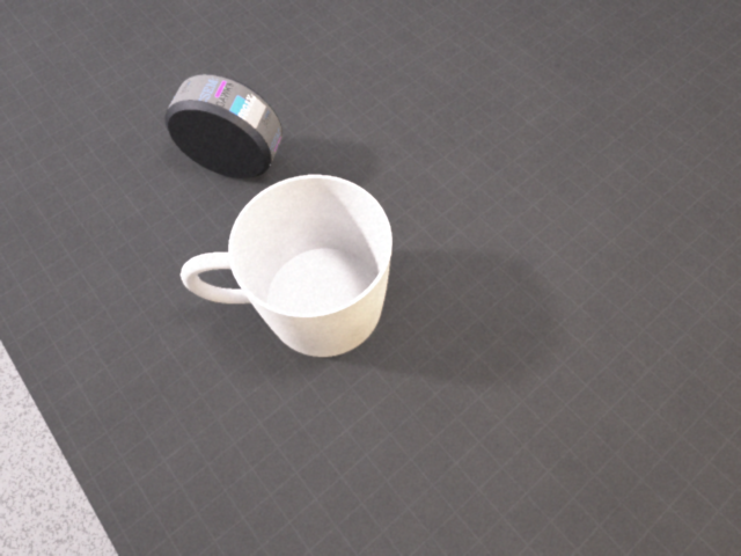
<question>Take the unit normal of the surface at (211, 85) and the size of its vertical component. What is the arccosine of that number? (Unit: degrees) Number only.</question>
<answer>0</answer>
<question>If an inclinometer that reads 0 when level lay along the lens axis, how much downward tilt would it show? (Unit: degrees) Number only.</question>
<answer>63</answer>
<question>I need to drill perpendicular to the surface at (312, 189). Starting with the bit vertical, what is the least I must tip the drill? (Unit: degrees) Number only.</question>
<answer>88</answer>
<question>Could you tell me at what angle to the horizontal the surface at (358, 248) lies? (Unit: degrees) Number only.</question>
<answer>85</answer>
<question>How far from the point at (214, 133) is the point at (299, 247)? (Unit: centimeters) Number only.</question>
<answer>10.6</answer>
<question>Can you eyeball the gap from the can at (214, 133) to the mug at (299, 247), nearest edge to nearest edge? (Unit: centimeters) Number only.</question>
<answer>6.8</answer>
